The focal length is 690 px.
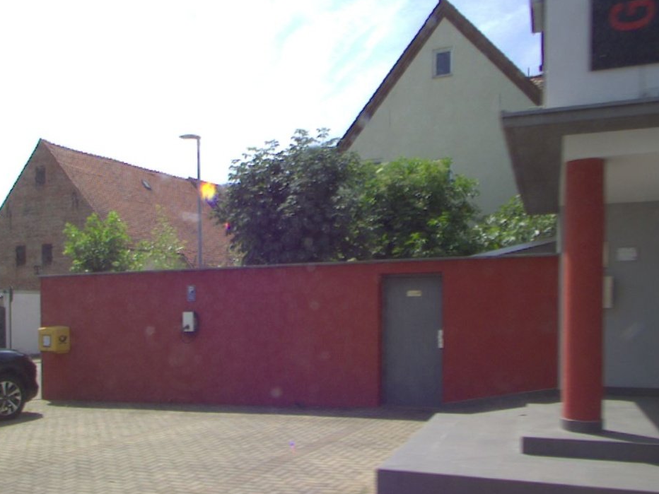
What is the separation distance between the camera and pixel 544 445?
5904 mm

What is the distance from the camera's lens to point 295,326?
1086 cm

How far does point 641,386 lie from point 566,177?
3139mm

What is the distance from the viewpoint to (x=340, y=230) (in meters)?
13.6

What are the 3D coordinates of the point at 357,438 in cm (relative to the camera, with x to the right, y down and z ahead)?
(33, 217, 811)

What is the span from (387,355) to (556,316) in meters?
2.43

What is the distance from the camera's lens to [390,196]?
17.3 m

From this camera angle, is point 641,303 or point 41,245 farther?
point 41,245

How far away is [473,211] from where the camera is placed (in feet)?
57.4

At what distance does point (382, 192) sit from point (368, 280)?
709cm

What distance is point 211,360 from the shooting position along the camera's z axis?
37.6ft

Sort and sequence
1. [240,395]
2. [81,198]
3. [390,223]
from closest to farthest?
[240,395] → [390,223] → [81,198]

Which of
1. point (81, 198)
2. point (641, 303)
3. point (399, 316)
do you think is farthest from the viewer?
point (81, 198)

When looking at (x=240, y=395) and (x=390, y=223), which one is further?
(x=390, y=223)

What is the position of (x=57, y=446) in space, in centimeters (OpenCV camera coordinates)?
(-324, 227, 782)

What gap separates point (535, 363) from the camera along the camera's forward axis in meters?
9.38

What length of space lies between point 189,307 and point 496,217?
8.43 meters

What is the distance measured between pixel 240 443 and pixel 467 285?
3856mm

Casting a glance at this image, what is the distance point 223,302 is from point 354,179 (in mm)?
4754

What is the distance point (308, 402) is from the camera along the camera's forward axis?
34.9 feet

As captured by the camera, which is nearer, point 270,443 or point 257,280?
point 270,443

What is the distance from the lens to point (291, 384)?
10.8 m

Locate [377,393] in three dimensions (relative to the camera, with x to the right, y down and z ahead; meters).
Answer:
(0.71, 2.08, 10.21)
